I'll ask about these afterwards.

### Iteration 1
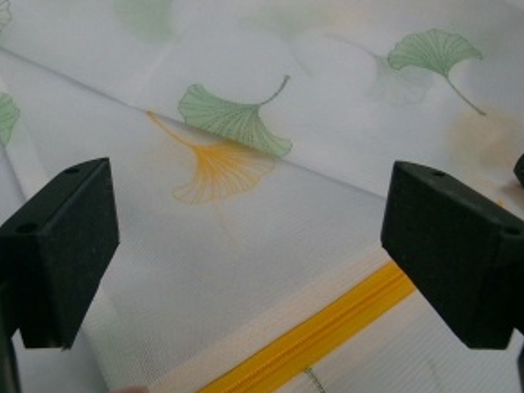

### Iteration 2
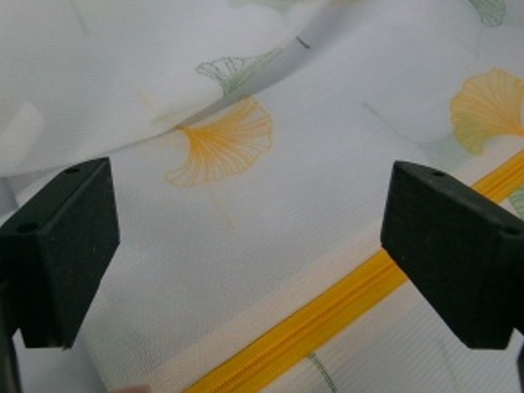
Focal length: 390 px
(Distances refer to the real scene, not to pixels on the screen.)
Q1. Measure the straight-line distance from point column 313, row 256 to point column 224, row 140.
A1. 5.5 centimeters.

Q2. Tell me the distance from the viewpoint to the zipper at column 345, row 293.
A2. 12.7 centimeters.

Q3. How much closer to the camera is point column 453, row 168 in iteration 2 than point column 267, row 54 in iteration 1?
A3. 3.5 centimeters.

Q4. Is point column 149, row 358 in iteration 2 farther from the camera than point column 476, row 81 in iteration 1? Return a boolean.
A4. False

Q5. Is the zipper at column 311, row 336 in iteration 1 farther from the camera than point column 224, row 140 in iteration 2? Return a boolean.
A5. False

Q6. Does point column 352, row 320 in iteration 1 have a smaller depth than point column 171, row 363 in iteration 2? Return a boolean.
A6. False

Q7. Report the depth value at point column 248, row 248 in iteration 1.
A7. 14.0 centimeters.

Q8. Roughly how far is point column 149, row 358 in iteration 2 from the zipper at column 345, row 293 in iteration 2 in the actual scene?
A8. 6.3 centimeters.

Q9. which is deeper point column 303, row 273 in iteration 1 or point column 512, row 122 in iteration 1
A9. Point column 512, row 122 in iteration 1.

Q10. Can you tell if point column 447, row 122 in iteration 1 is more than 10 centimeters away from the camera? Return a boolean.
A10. True

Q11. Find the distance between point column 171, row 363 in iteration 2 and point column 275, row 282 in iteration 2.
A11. 4.0 centimeters.

